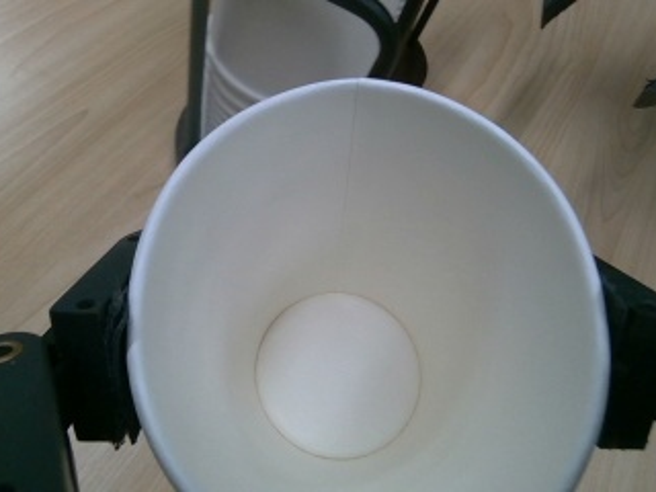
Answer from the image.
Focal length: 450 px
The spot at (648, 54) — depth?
401 millimeters
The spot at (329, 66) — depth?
156 millimeters
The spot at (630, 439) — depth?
76 millimeters
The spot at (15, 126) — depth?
218 millimeters
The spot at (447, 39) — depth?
344 millimeters
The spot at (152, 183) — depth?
224 millimeters
